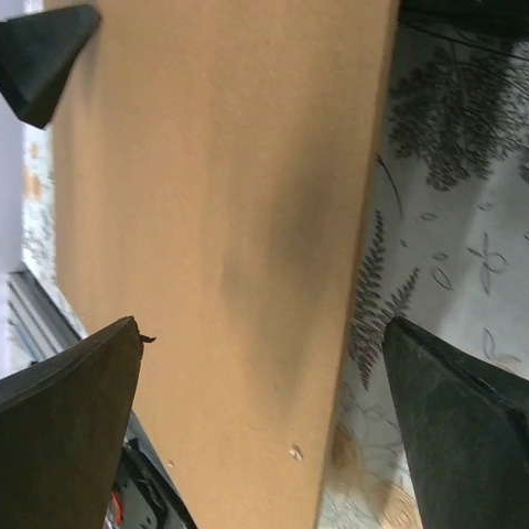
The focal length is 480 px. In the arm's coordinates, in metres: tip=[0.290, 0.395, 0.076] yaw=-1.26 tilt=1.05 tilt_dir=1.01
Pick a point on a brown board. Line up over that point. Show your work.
Brown board: at (218, 116)
Going straight down, the gripper lands at: (390, 297)
Gap right in the image ≈ -0.046 m
Gap up in the image ≈ 0.073 m
Image right, in the arm's axes = (cos(yaw), sin(yaw)) = (cos(-1.26), sin(-1.26)) = (0.306, -0.952)
Image up, in the arm's axes = (-sin(yaw), cos(yaw)) = (0.952, 0.306)
Move = gap right × image right + gap up × image up = -0.046 × (0.306, -0.952) + 0.073 × (0.952, 0.306) = (0.055, 0.066) m
New position = tip + move = (0.290, 0.395) + (0.055, 0.066) = (0.345, 0.461) m
Length of the move = √(0.055² + 0.066²) = 0.086 m
Lined up already (within 0.02 m)? 0.086 ≥ 0.02, so no
